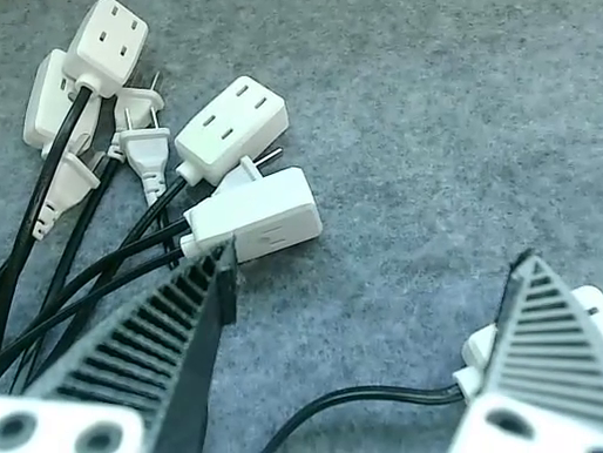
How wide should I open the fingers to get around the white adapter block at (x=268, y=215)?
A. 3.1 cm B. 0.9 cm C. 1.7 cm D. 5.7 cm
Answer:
A
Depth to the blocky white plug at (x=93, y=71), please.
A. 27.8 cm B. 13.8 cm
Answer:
A
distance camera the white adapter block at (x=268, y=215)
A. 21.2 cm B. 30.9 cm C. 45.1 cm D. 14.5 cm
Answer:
A
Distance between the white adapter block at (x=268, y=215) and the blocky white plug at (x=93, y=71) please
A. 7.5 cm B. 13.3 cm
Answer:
B
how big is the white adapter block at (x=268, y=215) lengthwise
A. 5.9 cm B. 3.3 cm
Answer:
A
